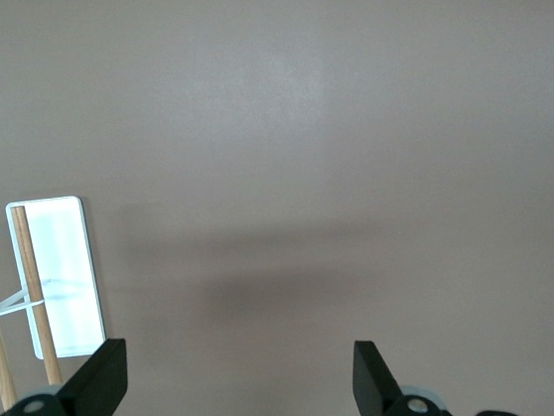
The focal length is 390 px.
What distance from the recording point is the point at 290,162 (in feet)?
1.77

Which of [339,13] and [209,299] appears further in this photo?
[209,299]

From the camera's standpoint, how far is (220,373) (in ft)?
1.94

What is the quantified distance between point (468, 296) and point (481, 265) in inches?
1.97

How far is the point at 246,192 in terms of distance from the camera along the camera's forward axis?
545mm

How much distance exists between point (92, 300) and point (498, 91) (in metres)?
0.65

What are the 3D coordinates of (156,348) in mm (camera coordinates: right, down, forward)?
(-184, 215, 582)

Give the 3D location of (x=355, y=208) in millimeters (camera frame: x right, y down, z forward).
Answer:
(112, 0, 553)

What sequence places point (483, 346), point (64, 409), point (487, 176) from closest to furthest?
point (64, 409), point (487, 176), point (483, 346)

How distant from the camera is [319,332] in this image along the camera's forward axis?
58.4cm

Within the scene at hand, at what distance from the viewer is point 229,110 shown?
52.6 cm

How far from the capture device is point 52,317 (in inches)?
22.16

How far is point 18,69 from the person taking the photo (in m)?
0.51

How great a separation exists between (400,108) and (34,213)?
537 mm

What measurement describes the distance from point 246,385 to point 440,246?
1.182 ft

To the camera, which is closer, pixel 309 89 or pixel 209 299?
pixel 309 89

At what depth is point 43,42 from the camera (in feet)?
1.65

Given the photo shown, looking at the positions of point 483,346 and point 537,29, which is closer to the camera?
point 537,29

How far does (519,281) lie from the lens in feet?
1.90

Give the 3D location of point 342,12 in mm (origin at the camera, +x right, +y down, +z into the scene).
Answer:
(86, -260, 508)

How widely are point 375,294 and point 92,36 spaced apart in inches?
21.19

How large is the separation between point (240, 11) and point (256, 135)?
0.16m

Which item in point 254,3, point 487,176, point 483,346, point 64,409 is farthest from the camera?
point 483,346
